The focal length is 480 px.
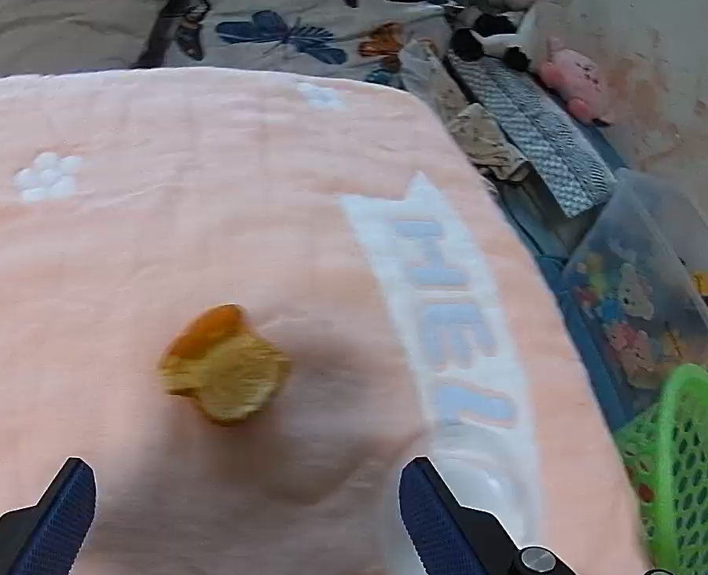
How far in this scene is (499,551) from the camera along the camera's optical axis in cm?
8.0

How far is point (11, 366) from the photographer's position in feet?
0.546

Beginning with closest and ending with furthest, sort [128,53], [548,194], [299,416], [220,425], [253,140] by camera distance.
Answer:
[220,425]
[299,416]
[253,140]
[128,53]
[548,194]

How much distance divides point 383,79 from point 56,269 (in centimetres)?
86.8

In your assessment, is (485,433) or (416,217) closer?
(485,433)

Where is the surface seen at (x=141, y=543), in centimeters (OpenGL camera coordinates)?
(-7.6, -9.5, -14.8)

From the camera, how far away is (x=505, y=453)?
0.239 meters

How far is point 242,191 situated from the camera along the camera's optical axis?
0.918 ft

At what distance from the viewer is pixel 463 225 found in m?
0.343

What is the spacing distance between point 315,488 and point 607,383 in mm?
753

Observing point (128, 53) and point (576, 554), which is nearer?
point (576, 554)

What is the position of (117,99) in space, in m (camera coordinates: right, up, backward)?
(-0.160, 0.140, -0.298)

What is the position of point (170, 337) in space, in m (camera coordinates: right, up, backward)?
(-0.082, -0.022, -0.206)

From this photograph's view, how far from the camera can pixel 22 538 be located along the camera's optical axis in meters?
0.063

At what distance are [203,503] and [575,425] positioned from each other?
0.729 ft

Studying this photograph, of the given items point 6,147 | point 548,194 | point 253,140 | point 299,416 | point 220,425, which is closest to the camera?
point 220,425

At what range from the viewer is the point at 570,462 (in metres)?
0.251

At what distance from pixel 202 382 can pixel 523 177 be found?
968 mm

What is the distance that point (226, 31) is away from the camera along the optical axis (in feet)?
2.734

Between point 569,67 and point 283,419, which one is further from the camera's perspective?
point 569,67

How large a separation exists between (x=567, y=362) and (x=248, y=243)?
21.7 cm

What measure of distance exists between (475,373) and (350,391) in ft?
0.266

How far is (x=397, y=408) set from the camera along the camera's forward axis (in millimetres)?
230
